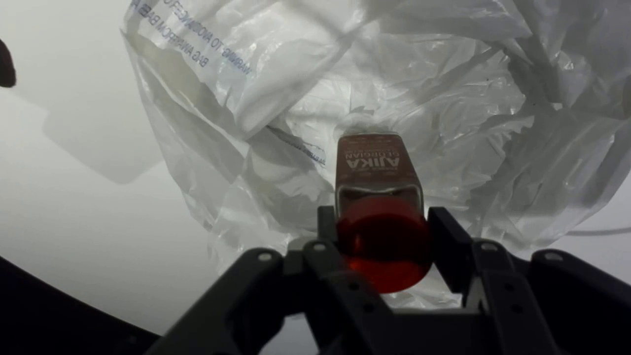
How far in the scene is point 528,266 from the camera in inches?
4.81

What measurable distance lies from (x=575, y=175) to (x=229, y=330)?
25.3 cm

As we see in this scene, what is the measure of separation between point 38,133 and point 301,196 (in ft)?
0.768

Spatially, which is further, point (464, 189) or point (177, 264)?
point (177, 264)

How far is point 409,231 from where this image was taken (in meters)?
0.153

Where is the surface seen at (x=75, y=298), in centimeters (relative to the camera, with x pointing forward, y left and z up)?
(49.3, 33.0, -16.2)

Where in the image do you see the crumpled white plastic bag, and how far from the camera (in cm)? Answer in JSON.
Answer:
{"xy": [276, 74], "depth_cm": 23.8}

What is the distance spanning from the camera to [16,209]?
38.1cm

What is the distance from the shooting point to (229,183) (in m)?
0.275

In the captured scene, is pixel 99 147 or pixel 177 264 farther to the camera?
pixel 177 264

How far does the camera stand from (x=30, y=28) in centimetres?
24.8

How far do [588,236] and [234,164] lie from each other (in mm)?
312

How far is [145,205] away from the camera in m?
0.357

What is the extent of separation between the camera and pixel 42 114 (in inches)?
11.65

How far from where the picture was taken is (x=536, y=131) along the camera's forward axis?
24.8cm

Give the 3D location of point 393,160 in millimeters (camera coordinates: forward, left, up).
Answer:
(189, -39, 10)

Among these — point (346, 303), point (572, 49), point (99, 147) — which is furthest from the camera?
point (99, 147)

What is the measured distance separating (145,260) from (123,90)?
22.4cm
